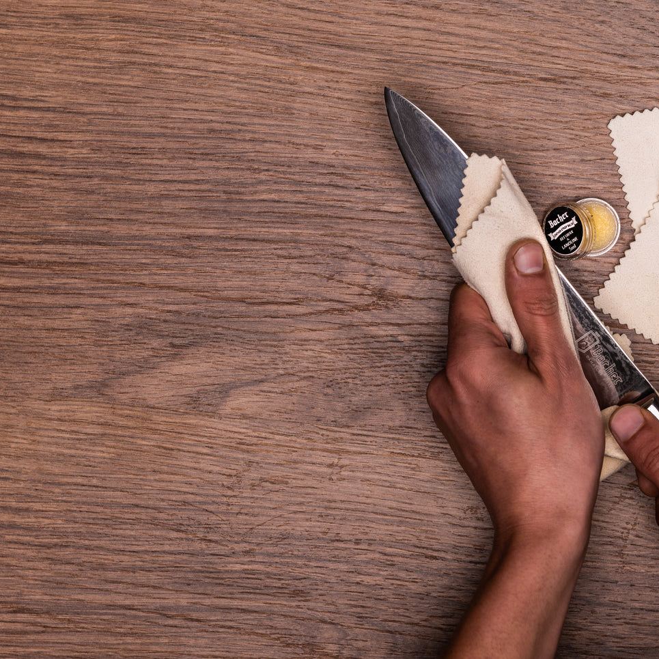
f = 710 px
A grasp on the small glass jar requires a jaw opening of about 1.1 inches.
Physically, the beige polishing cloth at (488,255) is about 6.3 inches in length.
